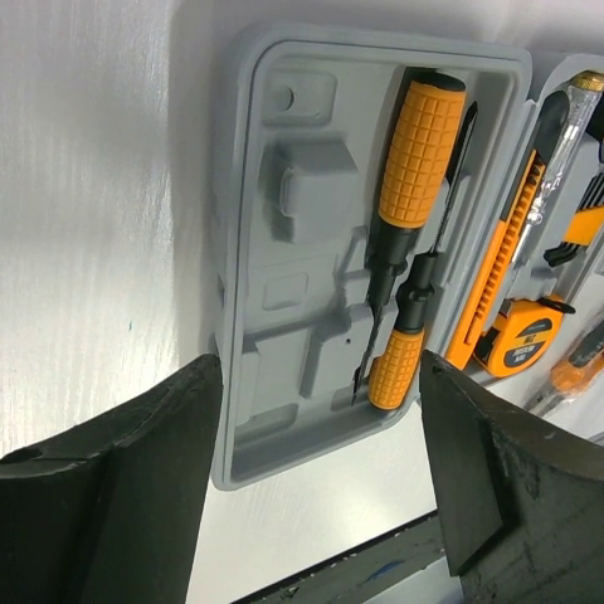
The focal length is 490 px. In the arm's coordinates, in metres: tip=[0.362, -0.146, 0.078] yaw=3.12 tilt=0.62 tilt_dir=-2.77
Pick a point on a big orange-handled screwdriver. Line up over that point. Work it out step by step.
Big orange-handled screwdriver: pixel (425, 132)
Where the gripper would land: (240, 280)
Gap right in the image ≈ 0.068 m
Gap up in the image ≈ 0.047 m
Image right, in the arm's axes = (cos(yaw), sin(yaw)) = (cos(3.12), sin(3.12)) = (-1.000, 0.022)
Image up, in the arm's axes = (-sin(yaw), cos(yaw)) = (-0.022, -1.000)
Move = gap right · image right + gap up · image up = 0.068 · (-1.000, 0.022) + 0.047 · (-0.022, -1.000) = (-0.069, -0.046) m
Target = tip + move = (0.362, -0.146) + (-0.069, -0.046) = (0.293, -0.192) m
Length of the move = √((-0.069)² + (-0.046)²) = 0.083 m
Lined up before the move (within 0.02 m)? 0.083 ≥ 0.02, so no
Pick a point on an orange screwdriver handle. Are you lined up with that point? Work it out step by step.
Orange screwdriver handle: pixel (394, 368)
Where the gripper would land: (240, 280)
Gap right in the image ≈ 0.070 m
Gap up in the image ≈ -0.073 m
Image right, in the arm's axes = (cos(yaw), sin(yaw)) = (cos(3.12), sin(3.12)) = (-1.000, 0.022)
Image up, in the arm's axes = (-sin(yaw), cos(yaw)) = (-0.022, -1.000)
Move = gap right · image right + gap up · image up = 0.070 · (-1.000, 0.022) + (-0.073) · (-0.022, -1.000) = (-0.068, 0.075) m
Target = tip + move = (0.362, -0.146) + (-0.068, 0.075) = (0.294, -0.071) m
Length of the move = √((-0.068)² + 0.075²) = 0.101 m
Lined up (within 0.02 m)? 0.101 ≥ 0.02, so no
